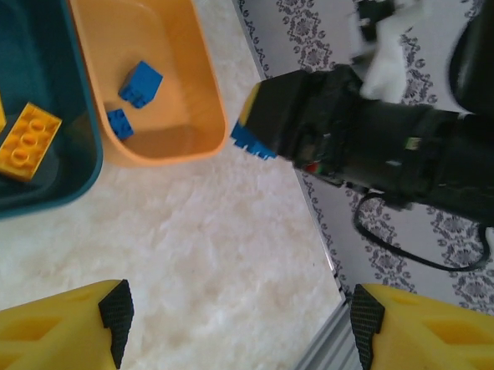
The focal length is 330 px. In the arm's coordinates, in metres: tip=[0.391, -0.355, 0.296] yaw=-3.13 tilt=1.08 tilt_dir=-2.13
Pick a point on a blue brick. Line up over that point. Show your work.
Blue brick: pixel (141, 83)
Spot straight below the gripper: (9, 302)
Offset right in the picture ≈ 0.068 m
Offset up in the picture ≈ 0.236 m
Picture right, in the arm's axes = (cos(yaw), sin(yaw)) = (cos(-3.13), sin(-3.13)) = (-1.000, -0.012)
Picture up, in the arm's axes = (-sin(yaw), cos(yaw)) = (0.012, -1.000)
Move = offset right · picture right + offset up · picture up = 0.068 · (-1.000, -0.012) + 0.236 · (0.012, -1.000) = (-0.065, -0.237) m
Goal = tip + move = (0.391, -0.355) + (-0.065, -0.237) = (0.326, -0.592) m
Distance to move = √((-0.065)² + (-0.237)²) = 0.246 m
Lined up to begin with (within 0.02 m)? 0.246 ≥ 0.02, so no
